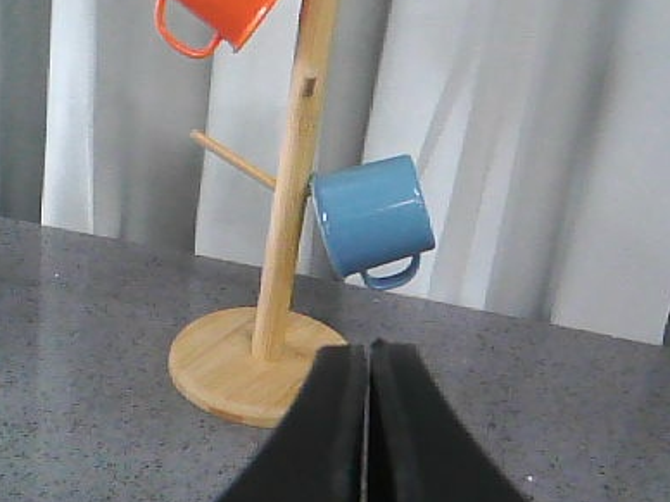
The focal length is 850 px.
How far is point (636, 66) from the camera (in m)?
0.65
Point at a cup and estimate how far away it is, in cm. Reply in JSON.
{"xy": [372, 207], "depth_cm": 53.4}
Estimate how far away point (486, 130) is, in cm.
67.7
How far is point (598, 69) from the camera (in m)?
0.67
